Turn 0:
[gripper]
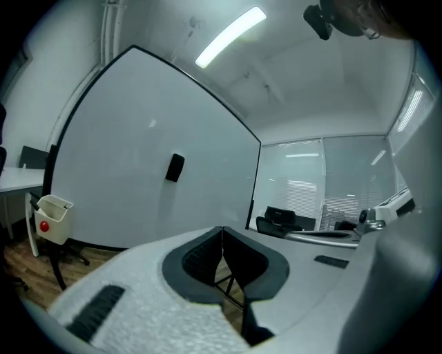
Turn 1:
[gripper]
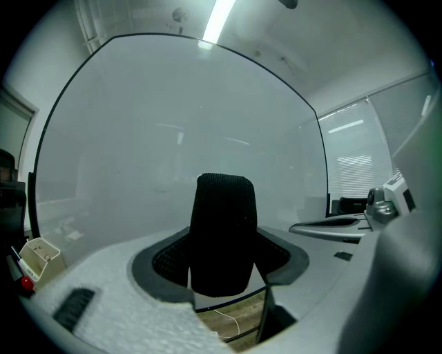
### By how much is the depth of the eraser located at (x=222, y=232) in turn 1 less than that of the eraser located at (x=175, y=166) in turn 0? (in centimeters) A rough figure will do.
30

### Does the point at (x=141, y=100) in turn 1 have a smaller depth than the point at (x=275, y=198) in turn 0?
Yes.

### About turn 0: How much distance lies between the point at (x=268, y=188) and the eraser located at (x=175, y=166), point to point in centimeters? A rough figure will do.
184

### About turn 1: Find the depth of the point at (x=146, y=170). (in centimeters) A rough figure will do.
15

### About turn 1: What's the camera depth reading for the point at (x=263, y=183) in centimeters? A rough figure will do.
23

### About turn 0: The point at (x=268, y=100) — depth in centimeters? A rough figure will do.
213

